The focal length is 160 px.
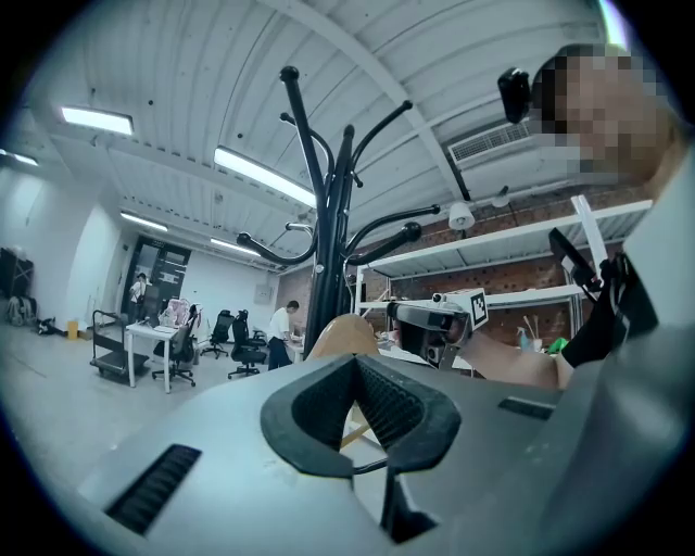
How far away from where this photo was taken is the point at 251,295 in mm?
4617

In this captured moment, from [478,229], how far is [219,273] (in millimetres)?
5832

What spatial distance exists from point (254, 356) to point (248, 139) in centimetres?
300.0

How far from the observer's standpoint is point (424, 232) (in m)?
2.046

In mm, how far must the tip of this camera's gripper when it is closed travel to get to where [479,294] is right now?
278

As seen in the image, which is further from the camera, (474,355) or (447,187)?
(447,187)

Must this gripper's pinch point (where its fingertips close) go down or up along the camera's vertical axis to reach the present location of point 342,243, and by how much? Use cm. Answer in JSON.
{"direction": "up", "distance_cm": 10.0}

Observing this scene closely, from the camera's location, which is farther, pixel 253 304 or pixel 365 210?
pixel 253 304

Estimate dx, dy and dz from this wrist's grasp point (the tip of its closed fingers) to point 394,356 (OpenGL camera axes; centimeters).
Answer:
(34.5, -58.9, -109.8)

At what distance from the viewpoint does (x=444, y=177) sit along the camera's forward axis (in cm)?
137.9

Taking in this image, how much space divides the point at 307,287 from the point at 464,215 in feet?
11.241

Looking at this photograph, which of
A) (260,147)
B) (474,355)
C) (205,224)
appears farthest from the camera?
(205,224)

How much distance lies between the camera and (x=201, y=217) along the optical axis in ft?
8.593

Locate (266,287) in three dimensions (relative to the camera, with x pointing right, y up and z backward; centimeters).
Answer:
(-270.3, -35.3, -495.2)

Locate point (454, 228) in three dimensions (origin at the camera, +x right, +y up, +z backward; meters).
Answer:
(0.895, 0.412, -1.249)

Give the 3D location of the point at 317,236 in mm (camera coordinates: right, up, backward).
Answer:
(-49, 60, -237)

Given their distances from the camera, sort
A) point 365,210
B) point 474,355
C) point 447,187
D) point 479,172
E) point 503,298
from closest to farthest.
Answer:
point 474,355
point 503,298
point 479,172
point 447,187
point 365,210

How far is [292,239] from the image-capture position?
351.1cm

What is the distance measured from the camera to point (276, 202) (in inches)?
82.70

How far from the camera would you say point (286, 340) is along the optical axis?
7.908 ft

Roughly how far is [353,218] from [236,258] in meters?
3.742

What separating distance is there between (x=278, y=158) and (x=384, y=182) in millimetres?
1278

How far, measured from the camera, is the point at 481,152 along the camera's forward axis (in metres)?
0.946

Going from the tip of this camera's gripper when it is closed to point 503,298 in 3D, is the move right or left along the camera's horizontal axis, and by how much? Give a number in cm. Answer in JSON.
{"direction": "right", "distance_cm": 97.6}

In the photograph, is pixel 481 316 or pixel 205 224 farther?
pixel 205 224

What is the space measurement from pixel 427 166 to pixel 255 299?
17.415 feet

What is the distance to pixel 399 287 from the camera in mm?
2075
